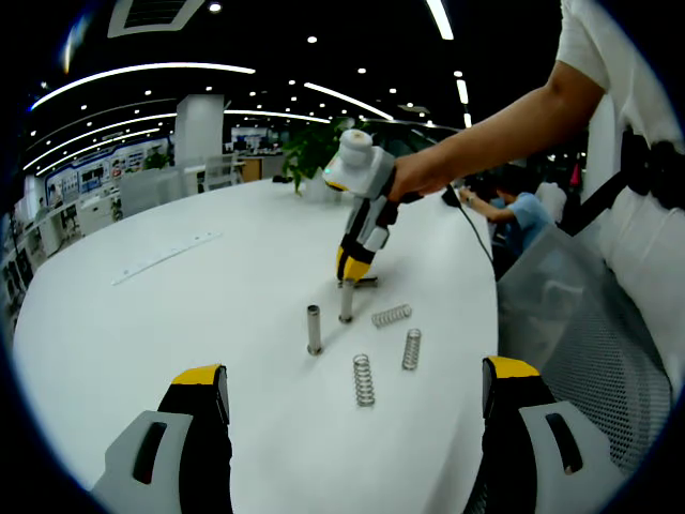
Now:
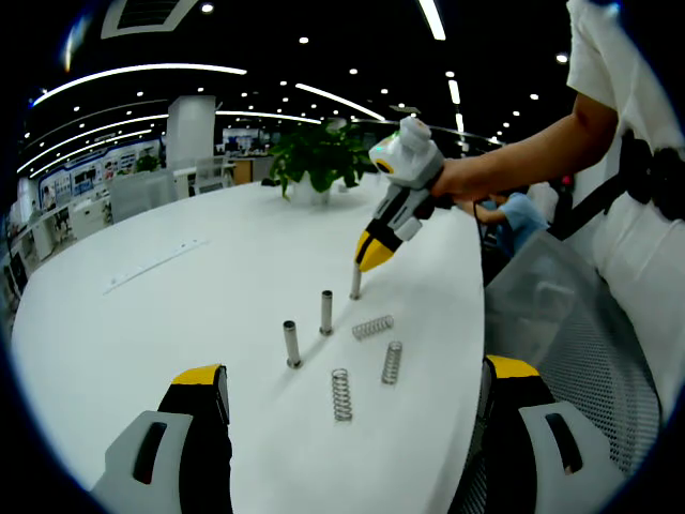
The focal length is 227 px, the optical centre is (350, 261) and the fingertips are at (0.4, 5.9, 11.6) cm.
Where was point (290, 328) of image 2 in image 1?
[314, 312]
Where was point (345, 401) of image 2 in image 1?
[368, 386]
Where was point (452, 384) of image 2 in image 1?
[468, 372]
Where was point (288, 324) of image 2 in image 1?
[312, 308]
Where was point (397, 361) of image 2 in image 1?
[417, 348]
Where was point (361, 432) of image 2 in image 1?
[380, 419]
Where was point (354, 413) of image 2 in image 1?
[376, 399]
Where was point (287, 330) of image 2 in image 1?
[311, 314]
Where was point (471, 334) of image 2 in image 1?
[485, 324]
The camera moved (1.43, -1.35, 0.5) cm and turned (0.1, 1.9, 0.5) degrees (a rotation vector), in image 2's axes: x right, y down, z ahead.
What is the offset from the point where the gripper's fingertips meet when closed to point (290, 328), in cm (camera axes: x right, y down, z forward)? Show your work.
Match in image 1: (314, 312)
Lens distortion: too large to triangulate
Depth by eye ≈ 18.8 cm
Right of the camera ≈ -5.2 cm
Down from the camera ≈ 5.8 cm
From the fingertips = (right, down, depth) - fingertips = (-5.2, 5.8, 18.8) - (0.4, 5.9, 11.6) = (-5.6, -0.1, 7.2) cm
Between the fingers? no
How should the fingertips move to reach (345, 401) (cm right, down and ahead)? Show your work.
Match in image 1: (368, 386)
Lens distortion: too large to triangulate
Depth by eye ≈ 18.5 cm
Right of the camera ≈ -0.4 cm
Down from the camera ≈ 13.1 cm
From the fingertips = (right, down, depth) - fingertips = (-0.4, 13.1, 18.5) - (0.4, 5.9, 11.6) = (-0.8, 7.2, 6.9) cm
Between the fingers? no
